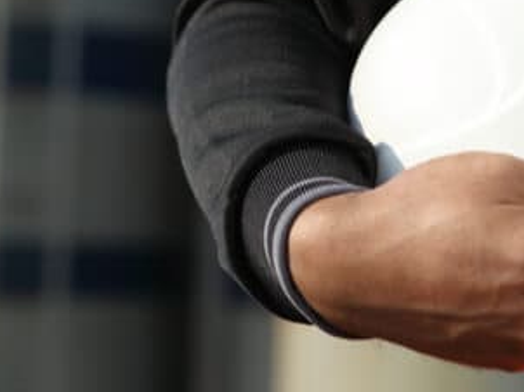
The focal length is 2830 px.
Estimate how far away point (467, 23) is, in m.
1.284
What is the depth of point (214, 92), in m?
1.353
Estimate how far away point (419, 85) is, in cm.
127.9
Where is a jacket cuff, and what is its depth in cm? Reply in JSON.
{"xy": [283, 210], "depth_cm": 123.1}
